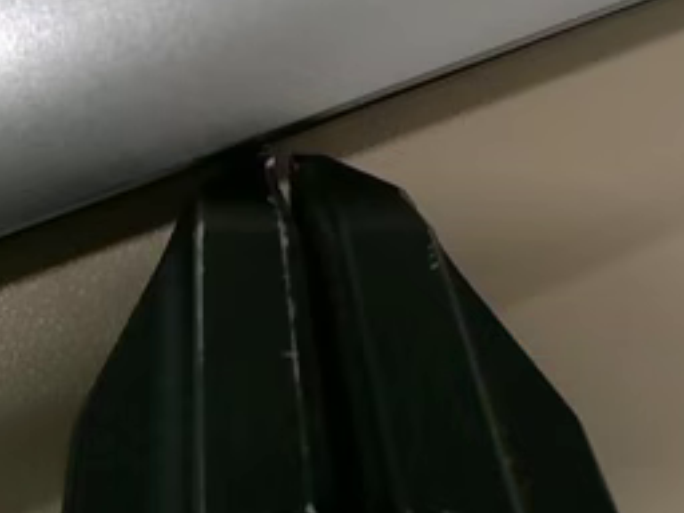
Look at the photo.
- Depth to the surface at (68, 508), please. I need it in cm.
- The surface at (68, 508) sits about 6 centimetres away.
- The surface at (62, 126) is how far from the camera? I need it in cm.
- 8 centimetres or so.
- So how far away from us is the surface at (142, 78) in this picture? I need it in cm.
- It's 9 centimetres away.
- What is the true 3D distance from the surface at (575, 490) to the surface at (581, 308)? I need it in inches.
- Just about 2 inches.
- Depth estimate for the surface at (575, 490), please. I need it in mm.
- 68 millimetres or so.
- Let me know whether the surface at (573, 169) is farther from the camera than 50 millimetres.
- yes
